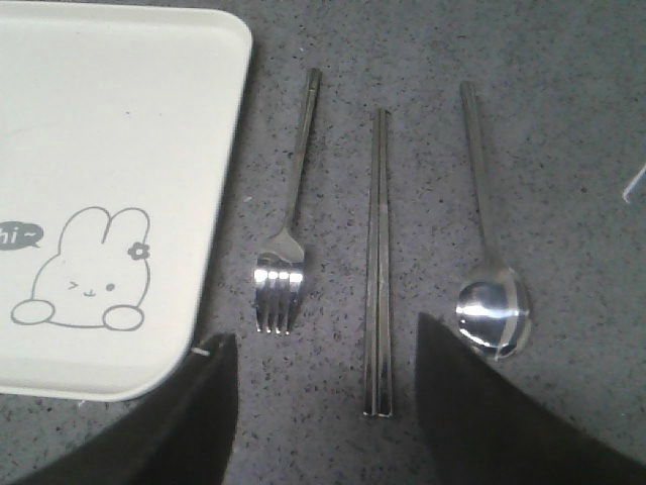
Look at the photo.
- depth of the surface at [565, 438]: 7.0 centimetres
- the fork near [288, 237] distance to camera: 27.2 centimetres
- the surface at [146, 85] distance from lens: 33.2 centimetres
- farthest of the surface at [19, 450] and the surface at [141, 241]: the surface at [141, 241]
